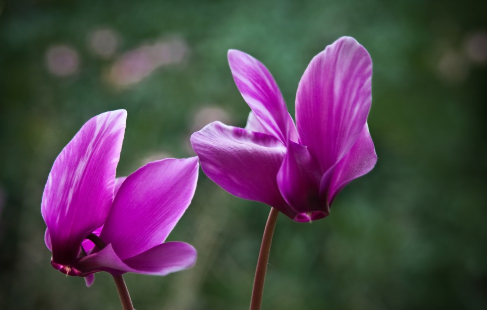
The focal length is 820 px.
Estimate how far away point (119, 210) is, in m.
0.13
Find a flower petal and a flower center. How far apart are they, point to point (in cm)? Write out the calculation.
Flower petal: pixel (82, 183), depth ≈ 12.8 cm
Flower center: pixel (67, 269), depth ≈ 13.3 cm
Gap across the image ≈ 1.5 cm
Depth gap = 13.3 - 12.8 = 0.5 cm
Distance = sqrt(gap across the image^2 + depth gap^2) = sqrt(1.5^2 + 0.5^2) = 1.6 cm
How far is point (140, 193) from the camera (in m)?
0.13
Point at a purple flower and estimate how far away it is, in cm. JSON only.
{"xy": [298, 147], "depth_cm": 13.3}
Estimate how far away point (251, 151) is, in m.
0.13
